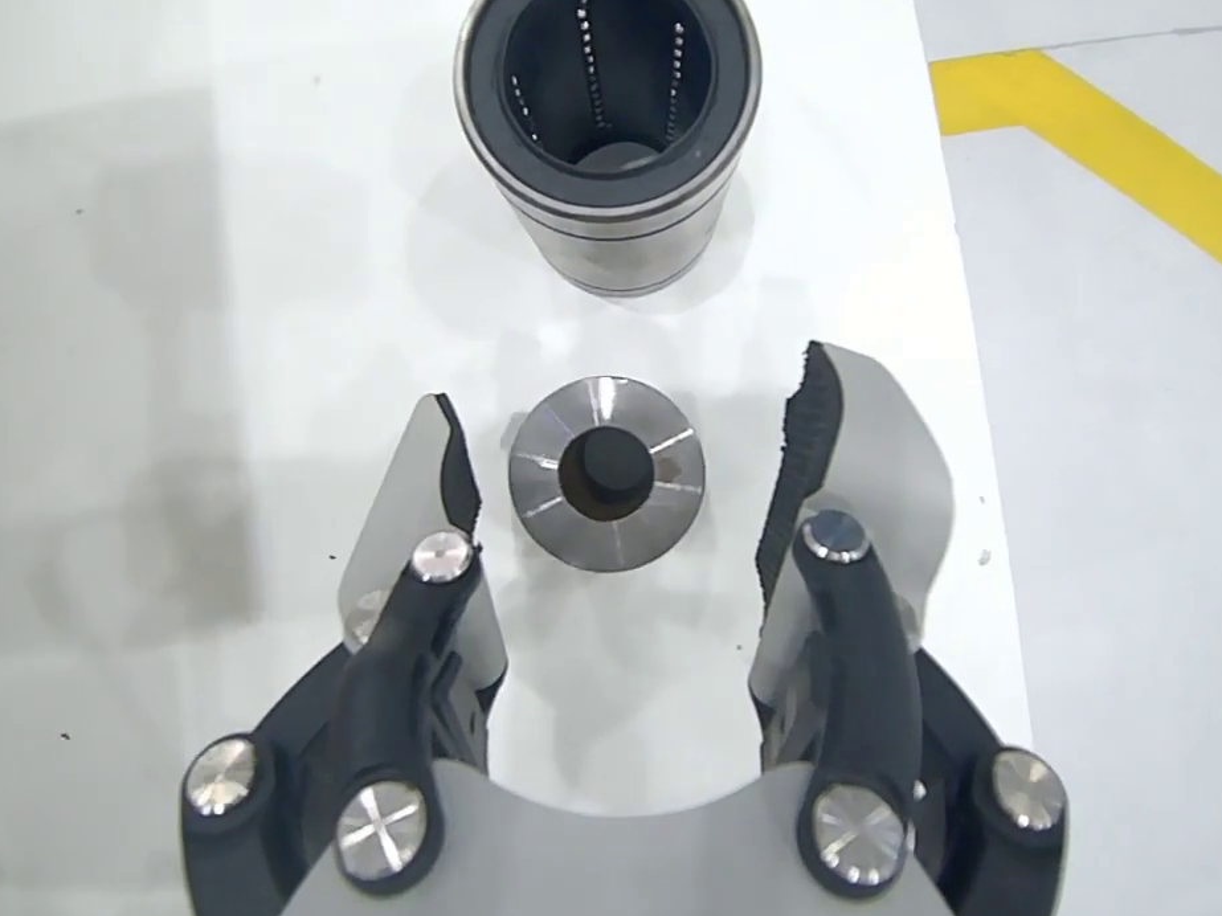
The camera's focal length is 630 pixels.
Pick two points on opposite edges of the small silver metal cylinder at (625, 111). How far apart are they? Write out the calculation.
Actual span ≈ 4.9 cm
Edge pixels: (457, 51), (738, 152)
Span in the image = √((738 − 457)² + (152 − 51)²) = 299 px
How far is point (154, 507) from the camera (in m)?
0.172
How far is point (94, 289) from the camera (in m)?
0.174
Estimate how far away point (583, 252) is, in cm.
12.3
